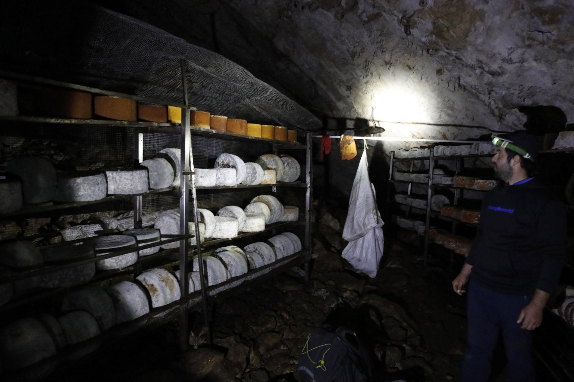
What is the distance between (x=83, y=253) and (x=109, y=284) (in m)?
1.06

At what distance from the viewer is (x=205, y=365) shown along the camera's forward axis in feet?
9.40

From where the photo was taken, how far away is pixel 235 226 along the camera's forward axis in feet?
12.0

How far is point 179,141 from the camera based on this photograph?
3849 mm

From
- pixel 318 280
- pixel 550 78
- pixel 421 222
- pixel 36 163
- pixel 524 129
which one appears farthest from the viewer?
pixel 421 222

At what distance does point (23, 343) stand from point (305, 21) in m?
4.16

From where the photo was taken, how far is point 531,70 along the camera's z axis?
2.83m

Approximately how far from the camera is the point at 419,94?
13.3ft

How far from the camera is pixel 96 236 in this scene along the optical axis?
2823 millimetres

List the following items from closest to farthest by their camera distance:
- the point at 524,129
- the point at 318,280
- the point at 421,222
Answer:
1. the point at 524,129
2. the point at 318,280
3. the point at 421,222

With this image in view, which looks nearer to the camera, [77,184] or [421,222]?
[77,184]

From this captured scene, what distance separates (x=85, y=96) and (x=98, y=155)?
1000 millimetres

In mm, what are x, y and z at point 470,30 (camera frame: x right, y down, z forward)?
(1609, -1408, 2777)

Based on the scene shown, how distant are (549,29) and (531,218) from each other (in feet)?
5.07

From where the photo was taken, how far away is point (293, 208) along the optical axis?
187 inches

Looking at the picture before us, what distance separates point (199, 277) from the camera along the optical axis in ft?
10.8

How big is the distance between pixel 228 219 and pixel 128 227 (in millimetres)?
1083

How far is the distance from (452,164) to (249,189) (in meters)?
3.68

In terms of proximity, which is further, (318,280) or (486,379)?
(318,280)

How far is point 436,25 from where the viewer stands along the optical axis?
116 inches

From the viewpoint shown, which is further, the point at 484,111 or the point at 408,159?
the point at 408,159

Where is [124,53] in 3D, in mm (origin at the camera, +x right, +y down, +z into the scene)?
(-1313, -1113, 2550)

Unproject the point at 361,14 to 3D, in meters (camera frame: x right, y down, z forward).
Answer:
(0.80, -1.88, 3.38)
